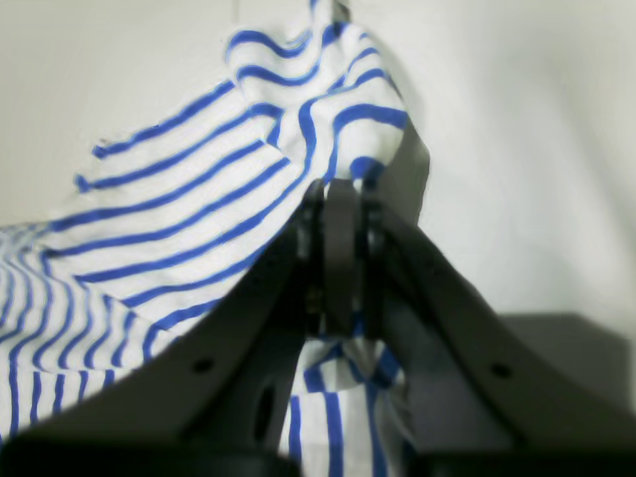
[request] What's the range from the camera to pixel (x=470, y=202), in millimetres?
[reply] Its depth is about 142 mm.
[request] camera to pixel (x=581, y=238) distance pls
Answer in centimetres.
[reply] It's about 12.3 cm away.
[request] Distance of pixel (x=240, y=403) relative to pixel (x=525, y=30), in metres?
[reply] It comes to 0.162 m.
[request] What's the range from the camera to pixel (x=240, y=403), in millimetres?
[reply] Roughly 61 mm.
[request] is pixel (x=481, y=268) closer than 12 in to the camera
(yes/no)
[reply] yes
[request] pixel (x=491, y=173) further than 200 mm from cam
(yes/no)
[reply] no
